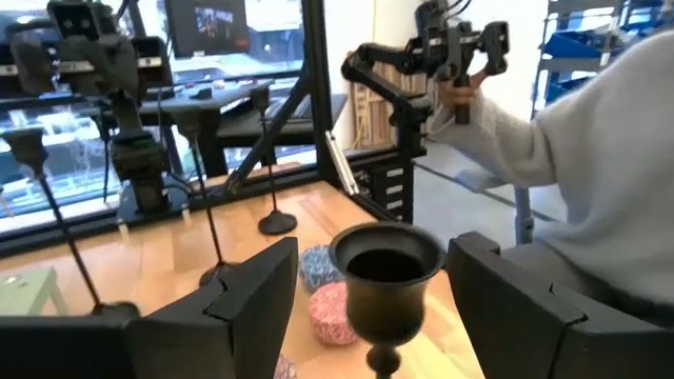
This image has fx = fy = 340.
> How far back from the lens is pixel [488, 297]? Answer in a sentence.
The depth at pixel [488, 297] is 82mm.
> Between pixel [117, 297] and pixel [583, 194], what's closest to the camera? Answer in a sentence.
For pixel [117, 297] versus pixel [583, 194], closer to the camera is pixel [117, 297].
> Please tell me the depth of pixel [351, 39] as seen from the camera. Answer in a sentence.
The camera sees pixel [351, 39] at a depth of 3327mm.
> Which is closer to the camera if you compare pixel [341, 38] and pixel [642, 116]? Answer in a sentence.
Measured from the camera, the closer of pixel [341, 38] and pixel [642, 116] is pixel [642, 116].
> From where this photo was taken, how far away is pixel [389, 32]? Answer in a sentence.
From where the picture was taken, pixel [389, 32] is about 3465mm away.
